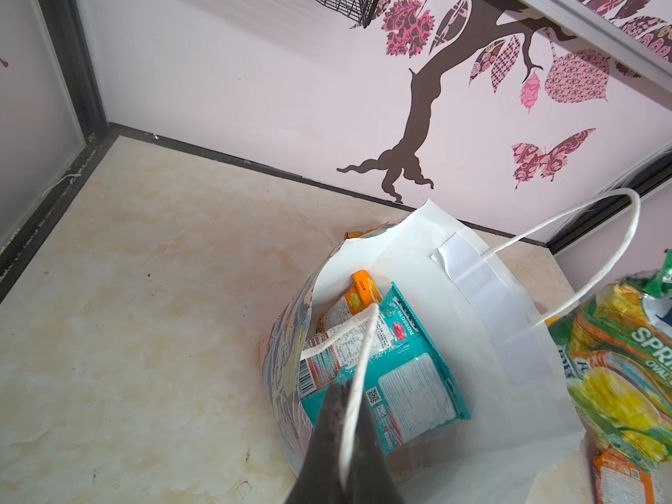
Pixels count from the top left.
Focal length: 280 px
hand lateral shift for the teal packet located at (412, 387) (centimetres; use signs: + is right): 6.9
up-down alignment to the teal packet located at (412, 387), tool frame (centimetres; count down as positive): 14.8
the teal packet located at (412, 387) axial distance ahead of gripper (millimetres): 118
